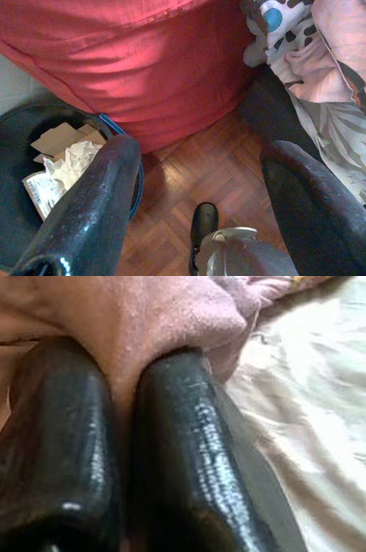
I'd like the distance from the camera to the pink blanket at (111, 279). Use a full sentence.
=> Looking through the camera, the pink blanket at (111, 279) is about 0.077 m away.
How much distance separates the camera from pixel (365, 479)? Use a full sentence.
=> Pixel (365, 479) has a depth from the camera of 0.436 m.
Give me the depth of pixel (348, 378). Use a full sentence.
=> From where the picture was taken, pixel (348, 378) is about 0.509 m away.
